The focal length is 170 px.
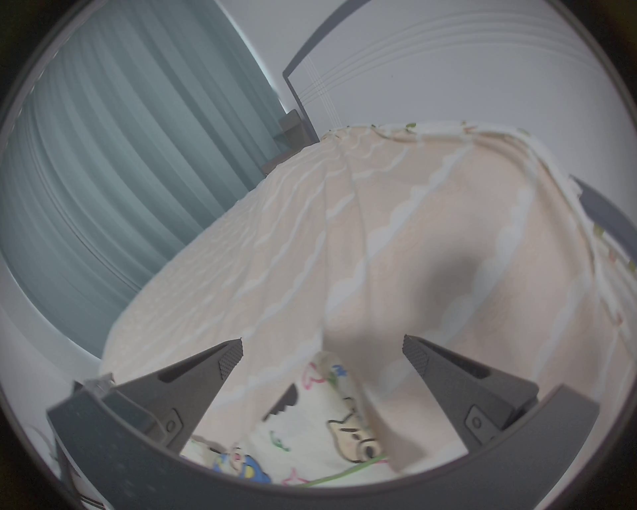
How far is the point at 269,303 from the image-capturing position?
0.765 feet

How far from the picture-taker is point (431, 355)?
6.1 centimetres

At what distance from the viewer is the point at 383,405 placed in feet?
0.299

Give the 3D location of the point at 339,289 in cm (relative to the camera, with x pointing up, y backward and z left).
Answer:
(-3.0, -14.6, -1.9)

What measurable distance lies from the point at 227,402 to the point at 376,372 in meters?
0.199

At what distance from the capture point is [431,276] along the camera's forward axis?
0.103m

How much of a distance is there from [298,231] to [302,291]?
93mm

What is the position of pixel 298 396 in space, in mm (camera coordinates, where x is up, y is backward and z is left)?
(-110, -109, 15)

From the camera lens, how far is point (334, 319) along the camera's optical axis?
141 millimetres

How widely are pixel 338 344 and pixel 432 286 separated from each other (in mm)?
84

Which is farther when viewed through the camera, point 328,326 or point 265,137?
point 265,137

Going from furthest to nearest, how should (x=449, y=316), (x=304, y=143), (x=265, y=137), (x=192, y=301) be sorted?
(x=265, y=137) → (x=304, y=143) → (x=192, y=301) → (x=449, y=316)

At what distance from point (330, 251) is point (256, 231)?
0.249 meters

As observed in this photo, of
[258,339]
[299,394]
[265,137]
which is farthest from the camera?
[265,137]

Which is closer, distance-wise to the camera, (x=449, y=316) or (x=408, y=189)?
(x=449, y=316)

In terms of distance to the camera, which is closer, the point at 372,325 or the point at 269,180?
the point at 372,325

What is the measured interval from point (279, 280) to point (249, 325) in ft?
0.265

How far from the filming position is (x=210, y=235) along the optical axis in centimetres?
66.8

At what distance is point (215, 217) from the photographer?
1086mm

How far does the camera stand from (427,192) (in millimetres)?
127

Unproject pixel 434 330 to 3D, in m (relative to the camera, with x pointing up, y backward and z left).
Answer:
(-0.048, -0.092, -0.075)

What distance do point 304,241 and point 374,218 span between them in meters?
0.111

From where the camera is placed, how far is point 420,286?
0.106 meters
